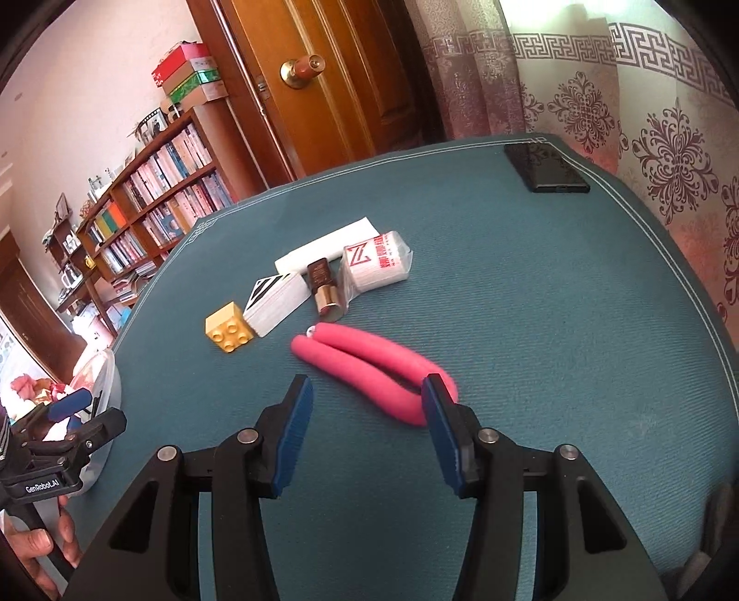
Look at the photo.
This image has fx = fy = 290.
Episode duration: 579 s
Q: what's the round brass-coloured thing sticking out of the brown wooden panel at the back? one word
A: Doorknob
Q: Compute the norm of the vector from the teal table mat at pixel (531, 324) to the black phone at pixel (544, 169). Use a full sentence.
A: The teal table mat at pixel (531, 324) and the black phone at pixel (544, 169) sit about 238 mm from each other.
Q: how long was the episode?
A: The episode was 579 s long.
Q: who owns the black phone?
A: Can't tell from the photo.
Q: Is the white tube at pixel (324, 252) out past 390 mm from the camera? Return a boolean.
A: False
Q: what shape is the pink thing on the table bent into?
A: It's bent into a narrow U shape.
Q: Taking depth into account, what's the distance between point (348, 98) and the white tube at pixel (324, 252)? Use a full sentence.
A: The straight-line distance between point (348, 98) and the white tube at pixel (324, 252) is 524 mm.
